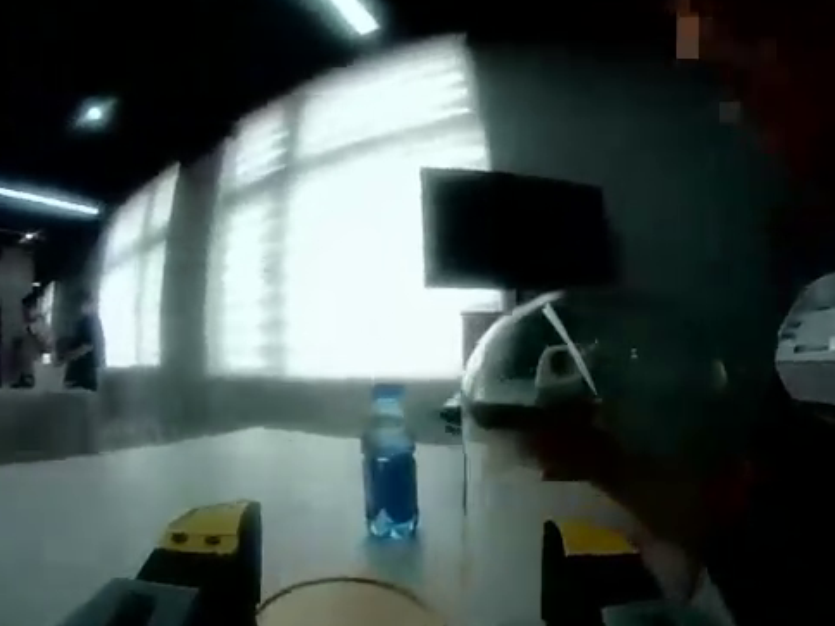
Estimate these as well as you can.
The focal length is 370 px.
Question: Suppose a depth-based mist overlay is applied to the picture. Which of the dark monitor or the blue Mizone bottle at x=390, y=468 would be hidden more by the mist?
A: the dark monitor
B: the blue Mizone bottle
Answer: A

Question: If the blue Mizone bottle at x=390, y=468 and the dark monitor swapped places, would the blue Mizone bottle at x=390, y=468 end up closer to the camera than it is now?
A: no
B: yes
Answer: A

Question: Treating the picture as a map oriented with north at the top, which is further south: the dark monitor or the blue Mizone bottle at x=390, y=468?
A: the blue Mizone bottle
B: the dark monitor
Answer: A

